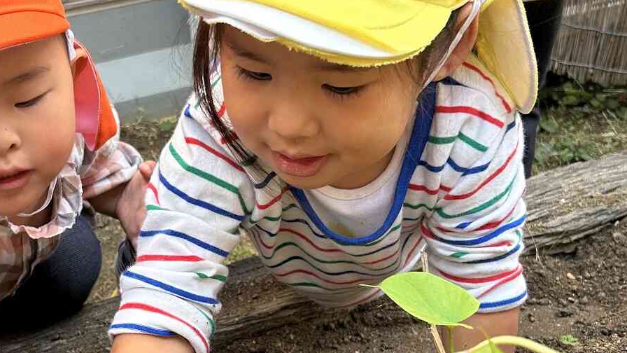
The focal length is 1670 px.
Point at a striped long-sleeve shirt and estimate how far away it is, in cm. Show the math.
Pixel: (303, 246)
Edges: (121, 277), (521, 179)
Span in pixels = √((521 - 121)² + (277 - 179)²) = 412 px
Physical span ≈ 29.7 cm
Distance = focal length × physical span / span in pixels = 1670 × 29.7 / 412 = 120.4 cm
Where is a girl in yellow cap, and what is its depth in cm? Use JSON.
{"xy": [329, 97], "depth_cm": 101.4}
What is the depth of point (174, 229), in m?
1.204
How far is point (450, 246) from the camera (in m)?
1.216
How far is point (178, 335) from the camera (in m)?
1.178
